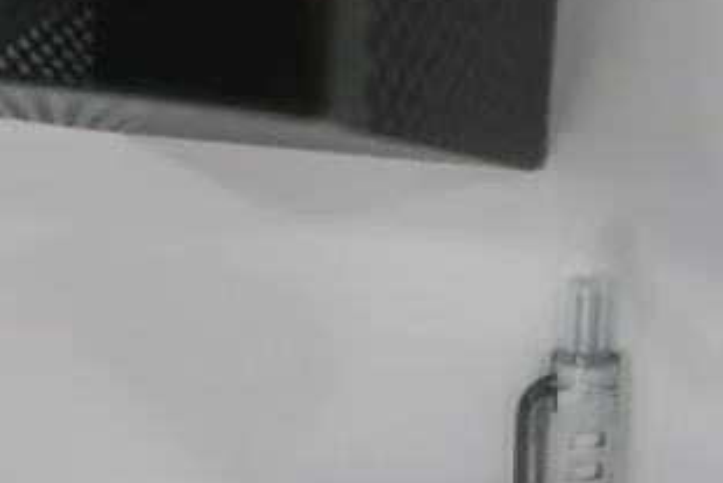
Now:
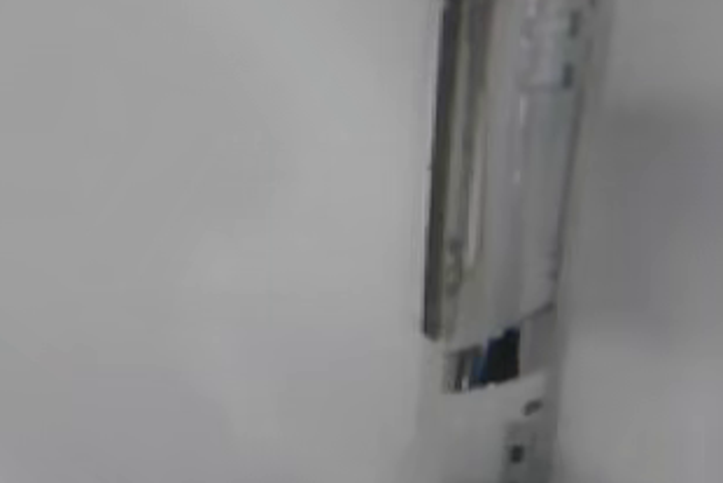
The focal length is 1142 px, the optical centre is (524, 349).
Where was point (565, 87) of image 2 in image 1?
[598, 478]
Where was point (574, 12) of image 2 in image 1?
[601, 431]
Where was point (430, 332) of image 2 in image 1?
out of view
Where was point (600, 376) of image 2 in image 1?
out of view
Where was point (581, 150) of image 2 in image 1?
out of view
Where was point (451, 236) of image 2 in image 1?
out of view
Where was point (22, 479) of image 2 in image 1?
out of view
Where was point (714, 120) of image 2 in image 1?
out of view
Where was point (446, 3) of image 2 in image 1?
[518, 427]
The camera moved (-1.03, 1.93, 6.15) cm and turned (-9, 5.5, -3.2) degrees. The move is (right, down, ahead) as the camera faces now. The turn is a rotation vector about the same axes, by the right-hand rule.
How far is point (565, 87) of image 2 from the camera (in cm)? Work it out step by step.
Match in image 1: (598, 478)
Lens distortion: small
With the camera's turn undone = (598, 478) rotated by (9, -5.5, 3.2) degrees = (486, 299)
Shift in y = 299 - 87 = 212 px
Pixels from centre = 299 - 349 = -50 px
Depth = (focal length * move down - pixels from centre * move ahead) / shift = (1142 * 1.93 - (-50) * 6.15) / 212 = (2204.06 - (-307.5)) / 212 = 2511.56 / 212 = 11.8 cm
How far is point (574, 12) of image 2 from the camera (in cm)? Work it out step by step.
Match in image 1: (601, 431)
Lens distortion: small
With the camera's turn undone = (601, 431) rotated by (9, -5.5, 3.2) degrees = (491, 252)
Shift in y = 252 - 12 = 240 px
Pixels from centre = 252 - 349 = -97 px
Depth = (focal length * move down - pixels from centre * move ahead) / shift = (1142 * 1.93 - (-97) * 6.15) / 240 = (2204.06 - (-596.55)) / 240 = 2800.61 / 240 = 11.7 cm
